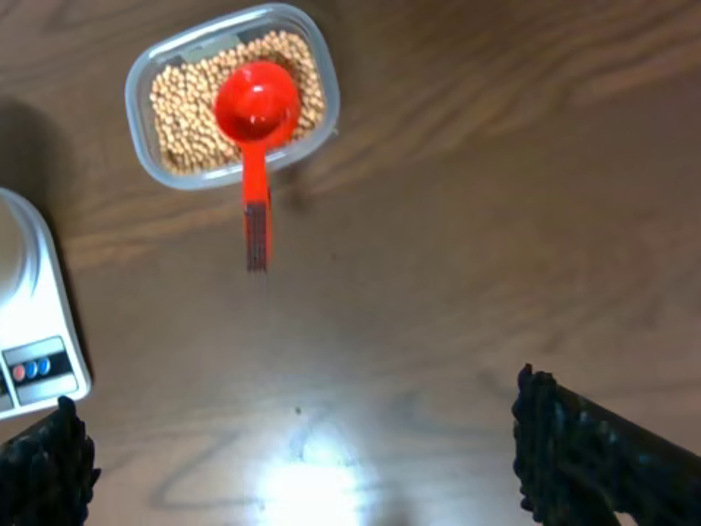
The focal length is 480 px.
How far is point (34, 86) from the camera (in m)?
0.467
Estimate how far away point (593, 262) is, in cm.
36.3
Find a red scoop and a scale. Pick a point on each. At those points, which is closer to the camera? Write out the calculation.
Red scoop: pixel (257, 95), depth ≈ 36.0 cm
Scale: pixel (12, 366), depth ≈ 44.4 cm
Comparison: 36.0 < 44.4
Closer: red scoop
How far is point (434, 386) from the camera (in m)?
0.385
